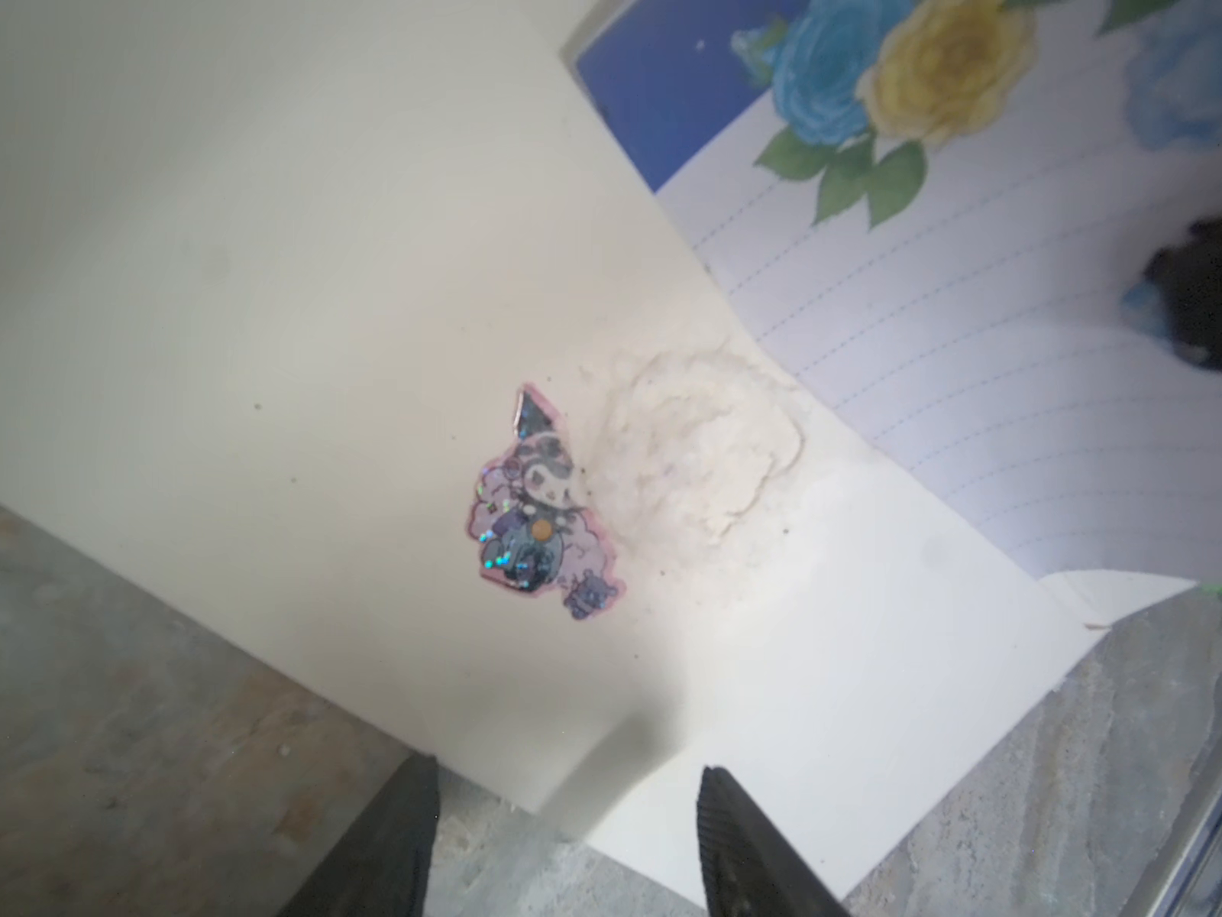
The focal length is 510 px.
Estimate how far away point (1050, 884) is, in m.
0.170
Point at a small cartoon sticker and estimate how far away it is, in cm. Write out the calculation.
Pixel: (544, 542)
Opposite edges: (471, 536), (574, 493)
Apparent size = sqrt((574 - 471)**2 + (536 - 493)**2) = 112 px
True size ~ 2.1 cm
Distance = focal length * true size / apparent size = 510 * 2.1 / 112 = 9.6 cm
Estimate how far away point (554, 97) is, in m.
0.086
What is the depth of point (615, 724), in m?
0.109
